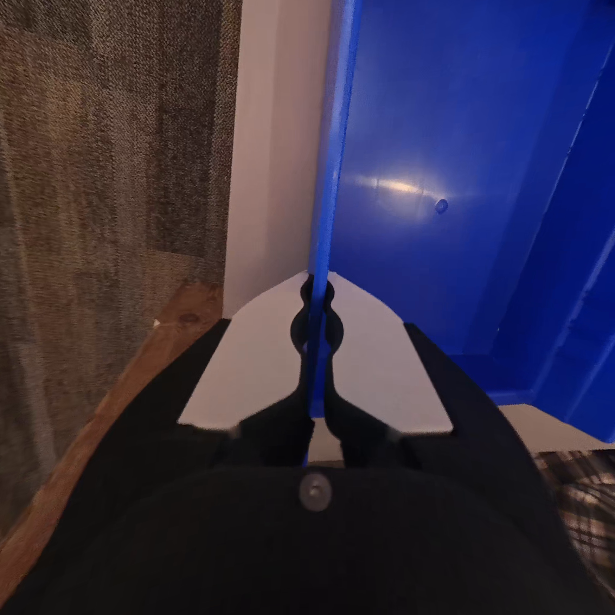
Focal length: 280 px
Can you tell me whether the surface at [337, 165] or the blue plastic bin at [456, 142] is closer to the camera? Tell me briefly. Going with the surface at [337, 165].
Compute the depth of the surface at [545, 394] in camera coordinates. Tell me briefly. Around 21.1cm.
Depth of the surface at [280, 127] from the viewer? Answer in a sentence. I'd estimate 16.7cm.
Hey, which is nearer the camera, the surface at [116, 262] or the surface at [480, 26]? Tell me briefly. Going with the surface at [480, 26].
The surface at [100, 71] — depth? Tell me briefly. Roughly 70.2cm.
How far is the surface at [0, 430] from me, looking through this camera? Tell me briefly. Roughly 111.7cm from the viewpoint.
